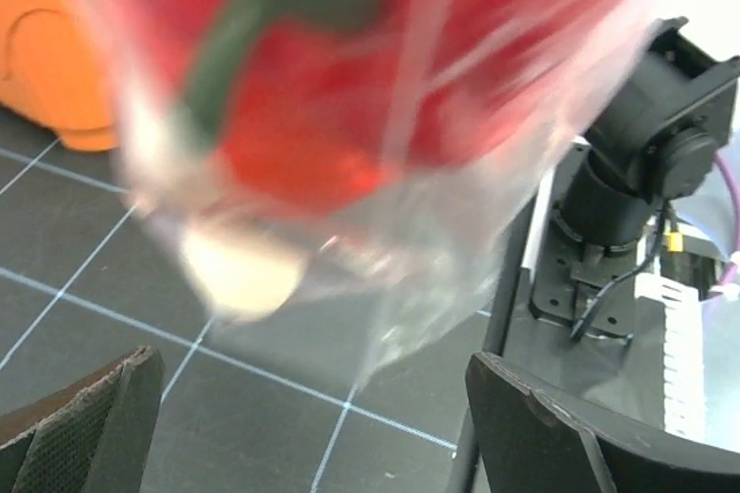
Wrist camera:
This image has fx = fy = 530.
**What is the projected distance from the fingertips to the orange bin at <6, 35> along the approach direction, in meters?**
0.292 m

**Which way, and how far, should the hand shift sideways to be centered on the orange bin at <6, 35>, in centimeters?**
21.4 cm to the left

